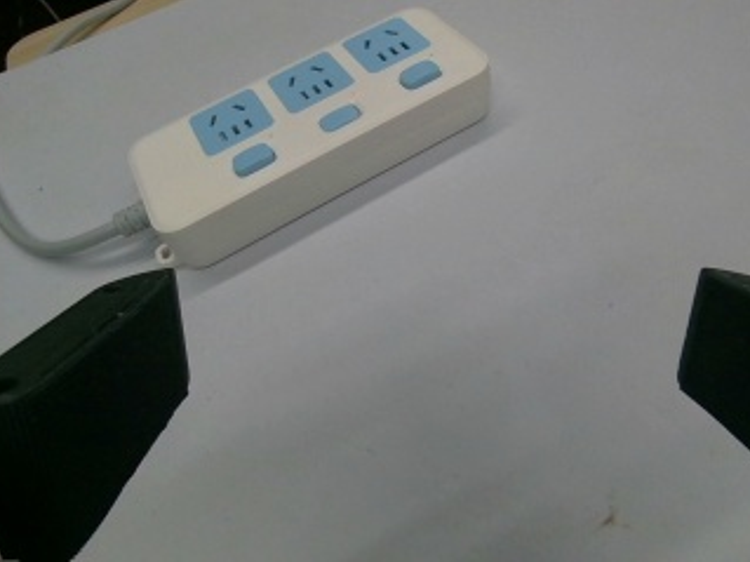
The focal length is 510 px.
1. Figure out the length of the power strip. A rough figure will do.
16 centimeters
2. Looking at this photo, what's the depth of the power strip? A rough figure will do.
21 centimeters
